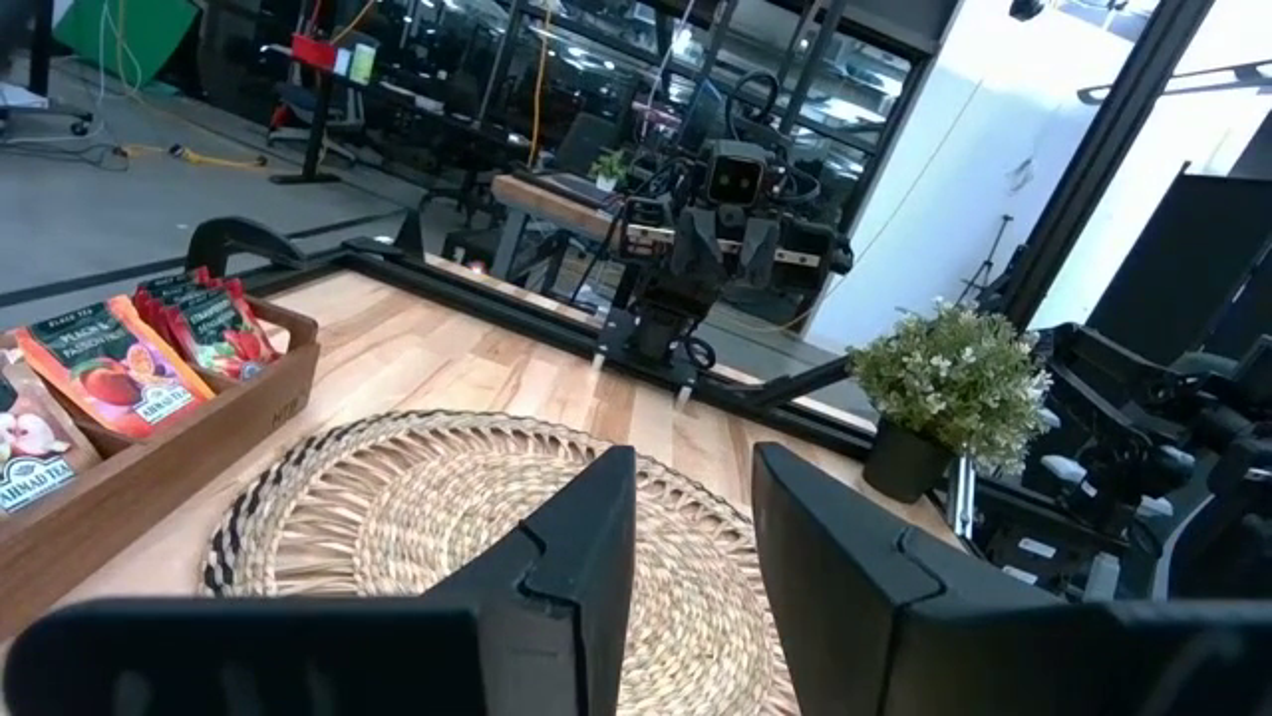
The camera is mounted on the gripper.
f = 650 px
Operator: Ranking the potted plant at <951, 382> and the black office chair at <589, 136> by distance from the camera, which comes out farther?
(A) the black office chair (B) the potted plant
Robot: A
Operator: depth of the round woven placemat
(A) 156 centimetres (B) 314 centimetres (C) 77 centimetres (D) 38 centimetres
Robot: D
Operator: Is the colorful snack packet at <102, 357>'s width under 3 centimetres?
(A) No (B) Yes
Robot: A
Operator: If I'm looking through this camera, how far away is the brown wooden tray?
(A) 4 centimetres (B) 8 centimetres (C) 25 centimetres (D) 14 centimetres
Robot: C
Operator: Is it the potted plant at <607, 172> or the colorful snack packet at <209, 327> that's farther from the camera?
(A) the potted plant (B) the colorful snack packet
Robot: A
